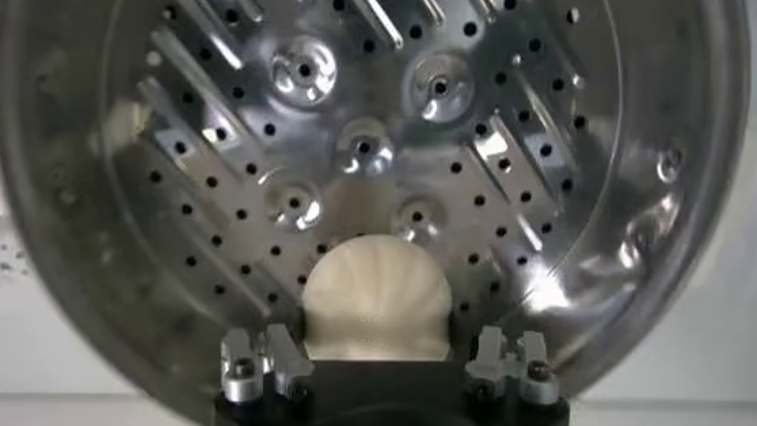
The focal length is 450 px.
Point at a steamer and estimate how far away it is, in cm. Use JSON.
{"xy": [350, 99], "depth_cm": 23.0}
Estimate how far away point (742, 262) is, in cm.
43.5
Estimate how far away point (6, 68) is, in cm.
17.0
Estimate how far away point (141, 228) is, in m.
0.247
